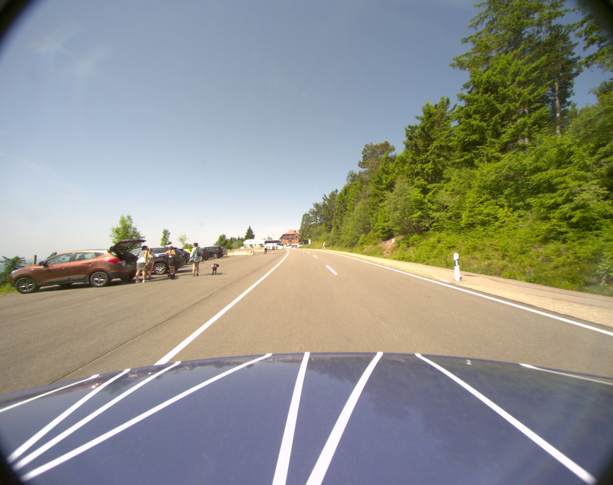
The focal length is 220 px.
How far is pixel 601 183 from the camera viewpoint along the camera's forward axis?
780 cm

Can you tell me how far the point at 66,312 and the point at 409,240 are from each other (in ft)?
70.2

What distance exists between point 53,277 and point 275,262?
12.7m

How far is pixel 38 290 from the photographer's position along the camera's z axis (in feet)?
29.2

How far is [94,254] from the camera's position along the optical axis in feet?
30.5

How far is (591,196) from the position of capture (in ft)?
23.0

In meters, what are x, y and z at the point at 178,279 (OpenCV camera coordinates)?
(-6.81, 1.81, 11.36)

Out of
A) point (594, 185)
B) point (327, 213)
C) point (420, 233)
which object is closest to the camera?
point (594, 185)

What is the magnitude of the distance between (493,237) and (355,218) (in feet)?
79.2

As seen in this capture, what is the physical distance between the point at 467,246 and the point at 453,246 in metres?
1.10

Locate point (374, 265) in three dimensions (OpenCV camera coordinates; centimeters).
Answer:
(472, 142, 1508)

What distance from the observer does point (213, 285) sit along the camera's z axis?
9.10 meters

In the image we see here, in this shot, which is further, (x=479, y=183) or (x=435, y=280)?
(x=479, y=183)

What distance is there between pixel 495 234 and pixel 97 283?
1958 cm

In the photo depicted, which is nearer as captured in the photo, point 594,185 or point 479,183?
point 594,185

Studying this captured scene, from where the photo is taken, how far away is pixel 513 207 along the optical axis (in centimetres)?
1317

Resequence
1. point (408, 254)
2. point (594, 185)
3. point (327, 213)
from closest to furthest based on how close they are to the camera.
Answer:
point (594, 185) → point (408, 254) → point (327, 213)

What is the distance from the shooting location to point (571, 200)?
280 inches

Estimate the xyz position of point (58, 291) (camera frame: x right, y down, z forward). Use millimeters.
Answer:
(-11176, 2088, 9654)

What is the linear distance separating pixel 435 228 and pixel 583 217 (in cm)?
1141

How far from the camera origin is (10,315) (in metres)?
6.05

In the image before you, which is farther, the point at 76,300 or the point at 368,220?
the point at 368,220

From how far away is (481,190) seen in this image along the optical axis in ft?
44.4
